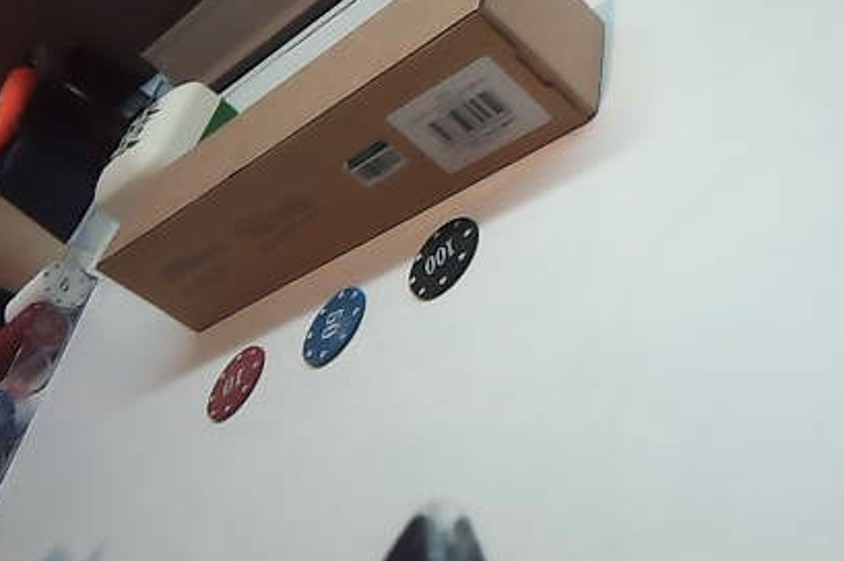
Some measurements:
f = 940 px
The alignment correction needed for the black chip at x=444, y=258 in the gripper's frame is 3.0 centimetres left and 15.6 centimetres down.
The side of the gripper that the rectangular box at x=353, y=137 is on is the left.
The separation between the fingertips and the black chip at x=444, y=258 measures 29.0 centimetres.
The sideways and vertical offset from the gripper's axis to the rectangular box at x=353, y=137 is 7.2 centimetres left and 12.2 centimetres down.
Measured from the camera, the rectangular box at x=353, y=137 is 40.2 centimetres away.
